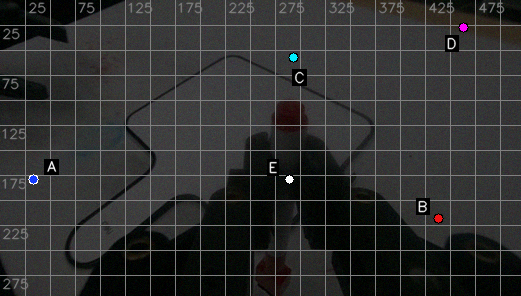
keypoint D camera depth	0.364 meters
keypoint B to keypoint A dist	0.336 meters
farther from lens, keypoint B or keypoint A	keypoint A
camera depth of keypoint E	0.092 meters
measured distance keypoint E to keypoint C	0.268 meters
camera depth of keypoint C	0.329 meters
